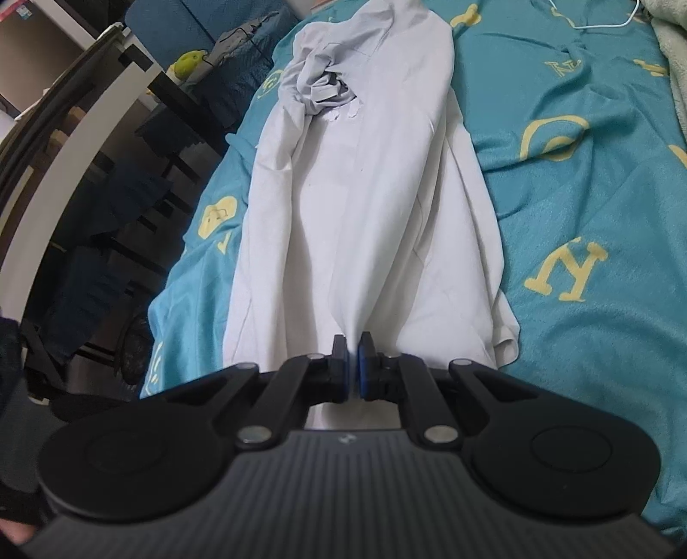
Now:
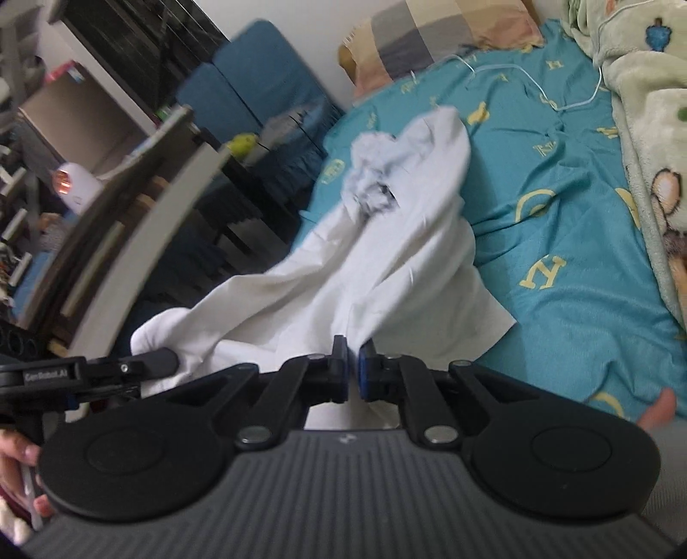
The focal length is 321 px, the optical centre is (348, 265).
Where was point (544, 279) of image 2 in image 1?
[569, 280]
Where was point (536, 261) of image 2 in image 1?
[560, 245]
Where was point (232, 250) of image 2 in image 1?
[180, 179]
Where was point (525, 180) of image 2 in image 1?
[538, 102]
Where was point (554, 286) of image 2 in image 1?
[586, 299]
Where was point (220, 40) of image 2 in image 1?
out of view
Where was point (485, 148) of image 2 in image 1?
[475, 56]
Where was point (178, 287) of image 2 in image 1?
[115, 226]
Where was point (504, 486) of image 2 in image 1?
on the gripper
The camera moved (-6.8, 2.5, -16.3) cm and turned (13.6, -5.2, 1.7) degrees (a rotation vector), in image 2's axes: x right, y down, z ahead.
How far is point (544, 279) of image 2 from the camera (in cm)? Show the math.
Same point in image 1: (569, 280)
Lens distortion: too large to triangulate
Estimated depth ≈ 30.4 cm
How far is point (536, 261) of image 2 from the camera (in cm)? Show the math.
Same point in image 1: (560, 245)
Lens distortion: too large to triangulate
Estimated depth ≈ 31.8 cm
